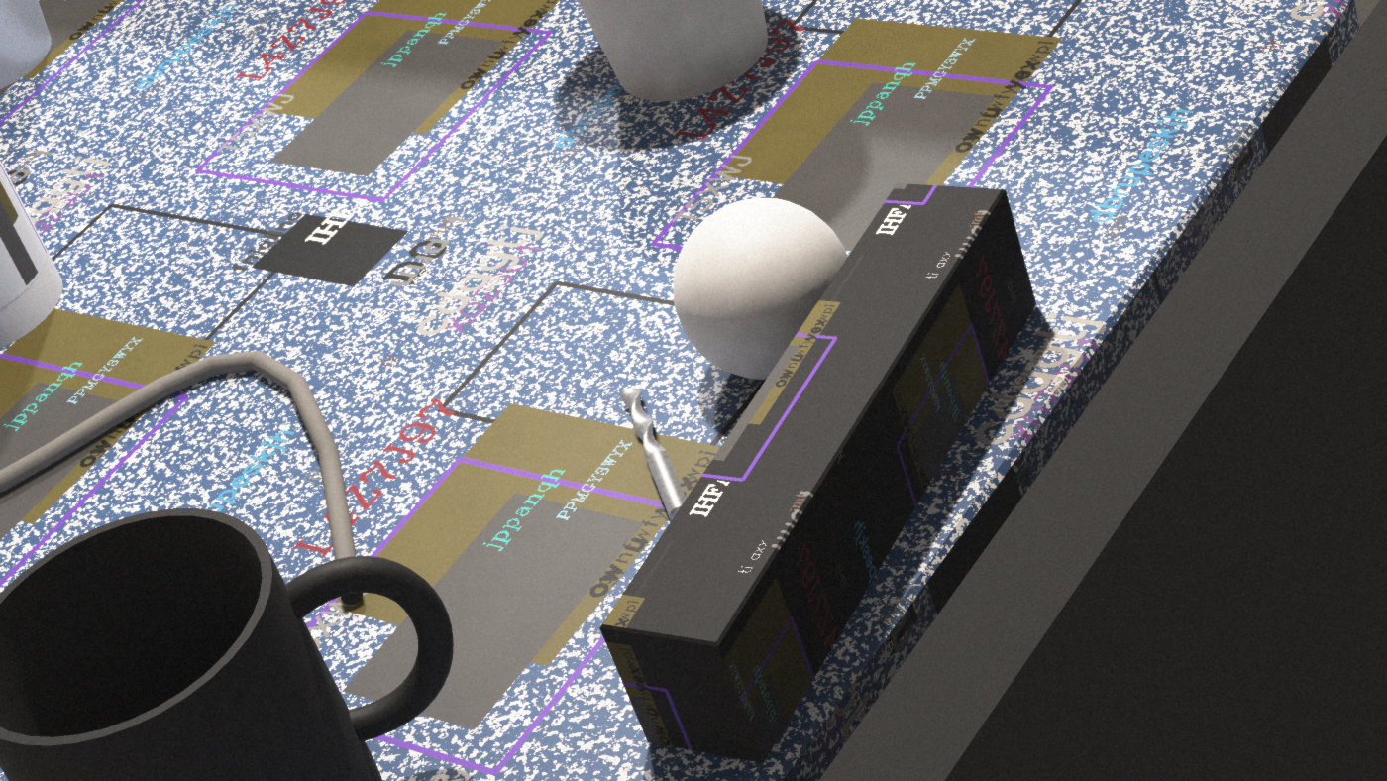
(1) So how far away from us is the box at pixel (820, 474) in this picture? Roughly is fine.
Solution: 80 centimeters
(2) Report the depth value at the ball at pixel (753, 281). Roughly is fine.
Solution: 88 centimeters
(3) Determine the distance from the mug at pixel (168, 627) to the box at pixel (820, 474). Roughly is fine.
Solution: 19 centimeters
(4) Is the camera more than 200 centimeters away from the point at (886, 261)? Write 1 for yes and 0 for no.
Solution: 0
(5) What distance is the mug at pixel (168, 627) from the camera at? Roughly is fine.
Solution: 83 centimeters
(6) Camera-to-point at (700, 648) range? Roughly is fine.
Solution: 76 centimeters
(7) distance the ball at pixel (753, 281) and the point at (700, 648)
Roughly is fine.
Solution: 16 centimeters
